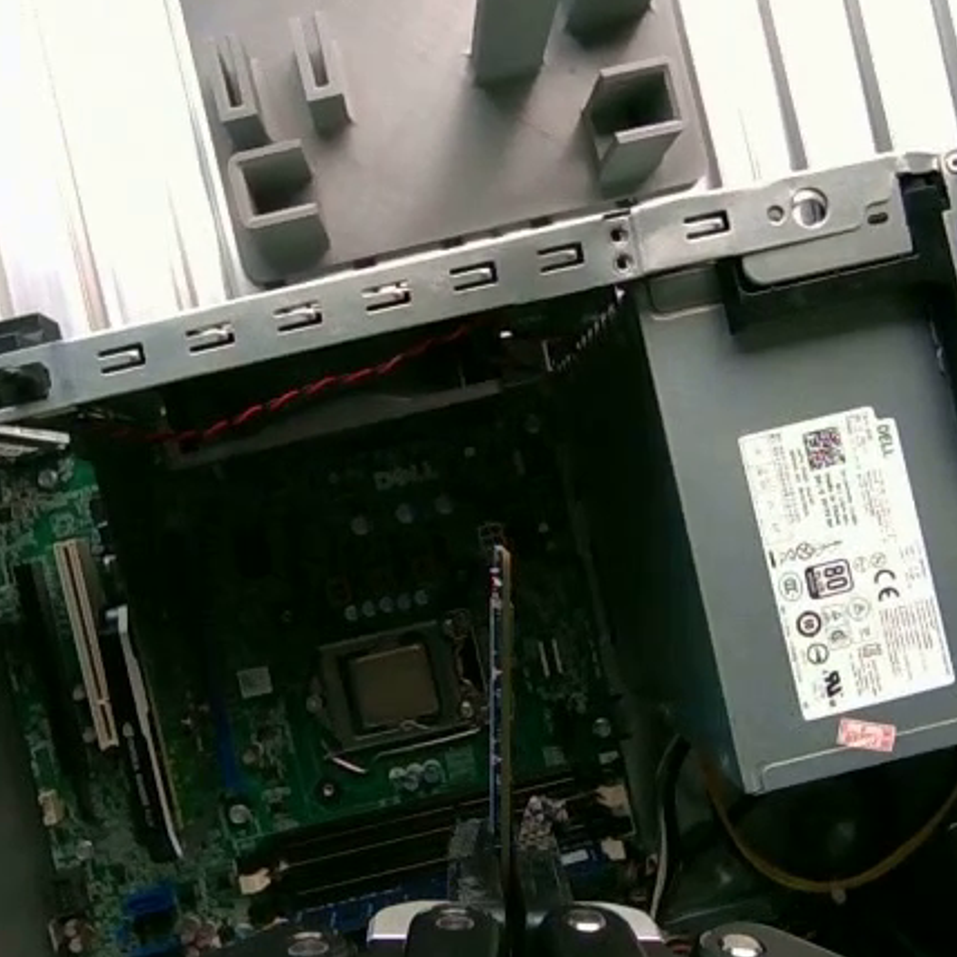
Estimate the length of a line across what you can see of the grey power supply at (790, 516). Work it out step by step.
Real size: about 11.9 cm
Endpoints: (751, 329), (844, 769)
Apparent size = sqrt((844 - 751)^2 + (769 - 329)^2) = 450 px
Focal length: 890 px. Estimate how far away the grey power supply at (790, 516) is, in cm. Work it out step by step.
Depth = focal length * real size / apparent size = 890 * 11.9 / 450 = 23.5 cm
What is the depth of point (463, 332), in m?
0.230
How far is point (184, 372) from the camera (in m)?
0.215
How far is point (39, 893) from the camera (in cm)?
35.6
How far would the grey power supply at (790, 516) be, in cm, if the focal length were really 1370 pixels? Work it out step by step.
Depth = focal length * real size / apparent size = 1370 * 11.9 / 450 = 36.2 cm
